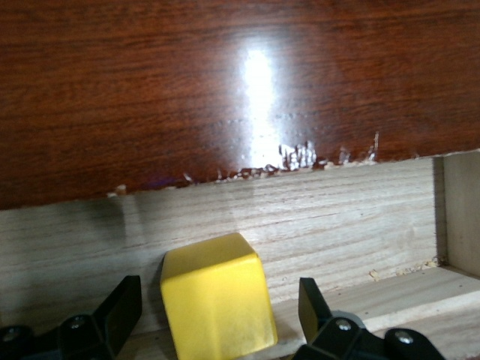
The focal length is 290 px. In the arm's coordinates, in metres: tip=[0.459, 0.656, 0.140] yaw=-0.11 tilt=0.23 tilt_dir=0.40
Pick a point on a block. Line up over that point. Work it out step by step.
Block: pixel (214, 284)
Spot straight below the gripper: (222, 286)
Offset right in the image ≈ -0.008 m
Offset up in the image ≈ 0.011 m
Image right, in the arm's axes = (cos(yaw), sin(yaw)) = (cos(-0.11), sin(-0.11)) = (0.994, -0.110)
Image up, in the arm's axes = (-sin(yaw), cos(yaw)) = (0.110, 0.994)
Move = offset right × image right + offset up × image up = -0.008 × (0.994, -0.110) + 0.011 × (0.110, 0.994) = (-0.007, 0.012) m
Target = tip + move = (0.459, 0.656) + (-0.007, 0.012) = (0.452, 0.668) m
Length of the move = √((-0.007)² + 0.012²) = 0.014 m
Lined up already (within 0.02 m)? 0.014 < 0.02, so yes
